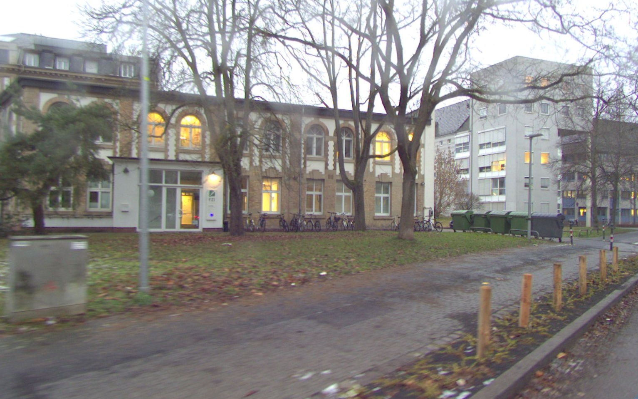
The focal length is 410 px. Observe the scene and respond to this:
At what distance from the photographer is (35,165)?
1539 cm

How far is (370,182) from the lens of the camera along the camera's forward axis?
28.0 meters

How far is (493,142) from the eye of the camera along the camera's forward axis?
2151 inches

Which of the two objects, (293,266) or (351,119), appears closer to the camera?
(293,266)

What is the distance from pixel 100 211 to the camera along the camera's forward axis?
22445mm

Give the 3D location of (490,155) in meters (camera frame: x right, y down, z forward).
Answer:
(22.56, -5.57, 54.96)

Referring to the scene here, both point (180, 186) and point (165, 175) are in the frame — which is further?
point (165, 175)

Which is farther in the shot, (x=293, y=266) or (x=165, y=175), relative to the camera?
(x=165, y=175)

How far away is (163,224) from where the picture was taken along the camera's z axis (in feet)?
71.9

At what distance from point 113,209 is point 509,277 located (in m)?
19.2

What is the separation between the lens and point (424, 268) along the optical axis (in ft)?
30.1

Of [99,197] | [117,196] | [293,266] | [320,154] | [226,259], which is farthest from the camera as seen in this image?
[320,154]

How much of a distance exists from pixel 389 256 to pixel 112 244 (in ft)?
29.6

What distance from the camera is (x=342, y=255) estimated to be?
35.8ft

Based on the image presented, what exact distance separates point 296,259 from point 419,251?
4.07 metres

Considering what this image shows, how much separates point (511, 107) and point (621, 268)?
158 ft

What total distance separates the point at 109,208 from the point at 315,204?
12283 mm

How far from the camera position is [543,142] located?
172ft

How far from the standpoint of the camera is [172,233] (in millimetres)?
18514

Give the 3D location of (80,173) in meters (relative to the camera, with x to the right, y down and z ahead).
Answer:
(-11.05, -1.16, 18.84)

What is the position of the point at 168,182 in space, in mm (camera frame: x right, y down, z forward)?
(-8738, -934, 23763)

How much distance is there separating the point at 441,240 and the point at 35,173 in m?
16.1

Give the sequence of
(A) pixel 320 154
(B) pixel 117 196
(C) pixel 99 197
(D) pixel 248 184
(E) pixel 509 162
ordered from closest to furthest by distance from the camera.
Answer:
(B) pixel 117 196 < (C) pixel 99 197 < (D) pixel 248 184 < (A) pixel 320 154 < (E) pixel 509 162
